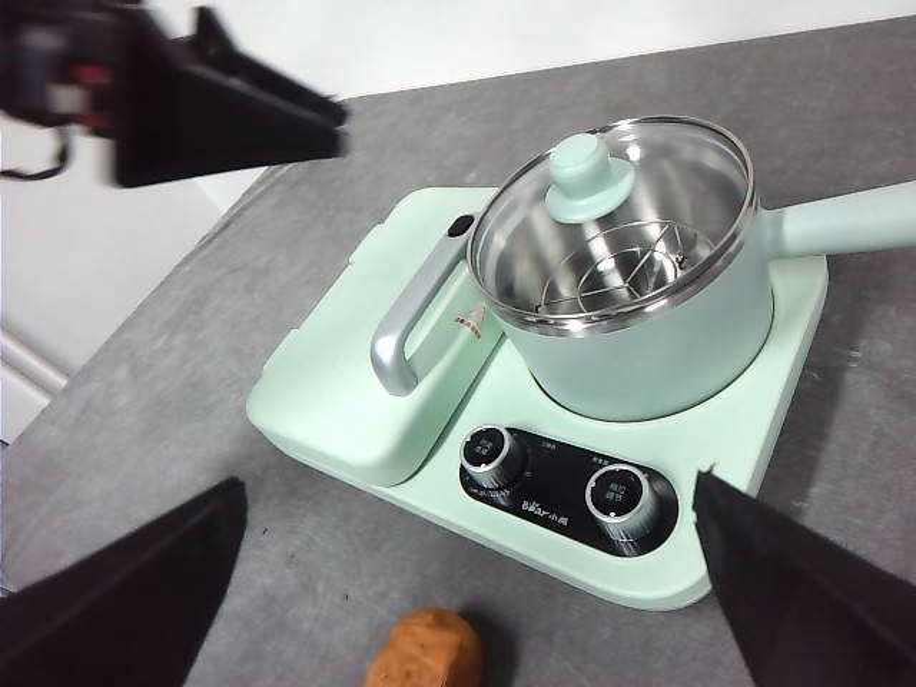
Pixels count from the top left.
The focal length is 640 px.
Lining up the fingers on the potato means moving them 2.4 cm left and 20.5 cm down.
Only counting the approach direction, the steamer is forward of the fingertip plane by 18.2 cm.
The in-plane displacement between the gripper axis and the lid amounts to 7.6 cm right and 0.9 cm up.
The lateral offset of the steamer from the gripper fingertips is 8.1 cm right.
